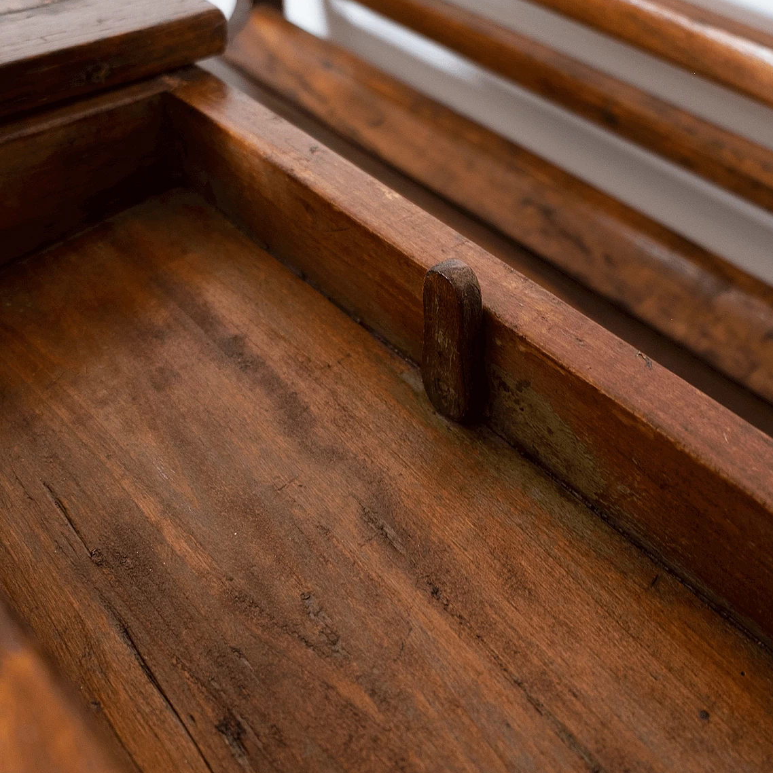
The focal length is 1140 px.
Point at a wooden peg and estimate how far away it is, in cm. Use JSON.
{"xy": [451, 337], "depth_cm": 49.4}
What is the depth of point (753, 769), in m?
0.435
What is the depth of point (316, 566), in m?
0.484
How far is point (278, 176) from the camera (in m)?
0.563
